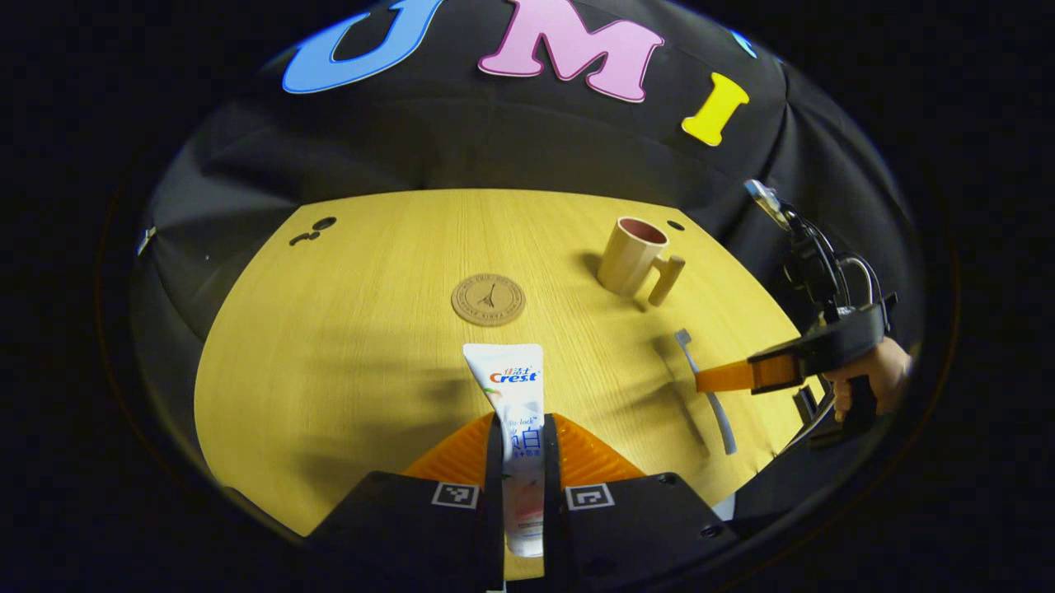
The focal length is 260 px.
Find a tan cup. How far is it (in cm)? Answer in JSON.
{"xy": [639, 241], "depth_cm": 29.8}
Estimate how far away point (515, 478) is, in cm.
9.8
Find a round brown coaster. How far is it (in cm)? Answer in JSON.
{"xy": [489, 295], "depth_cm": 32.7}
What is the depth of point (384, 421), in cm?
19.6
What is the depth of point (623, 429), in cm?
22.5
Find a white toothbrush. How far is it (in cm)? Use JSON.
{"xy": [682, 336], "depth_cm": 32.2}
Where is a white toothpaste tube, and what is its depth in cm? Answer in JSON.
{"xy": [507, 365], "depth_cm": 13.2}
